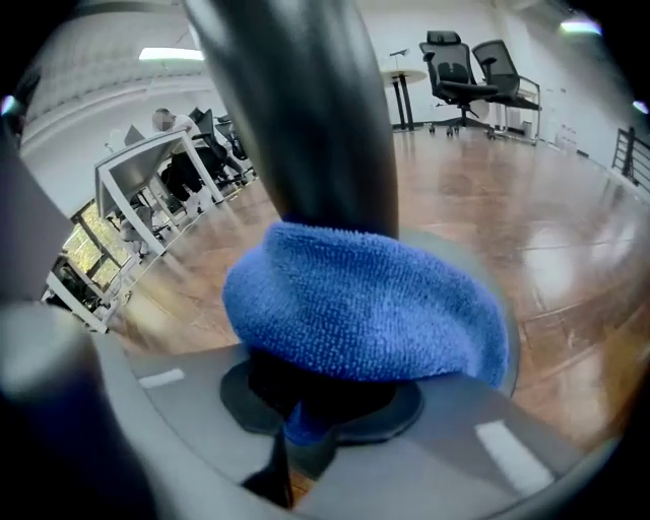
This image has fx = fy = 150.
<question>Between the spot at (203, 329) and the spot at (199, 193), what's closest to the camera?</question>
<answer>The spot at (203, 329) is nearer the lens.</answer>
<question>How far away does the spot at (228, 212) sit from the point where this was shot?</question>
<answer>74.1 centimeters from the camera.</answer>
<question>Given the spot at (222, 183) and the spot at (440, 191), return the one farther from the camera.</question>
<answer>The spot at (222, 183) is further away.</answer>
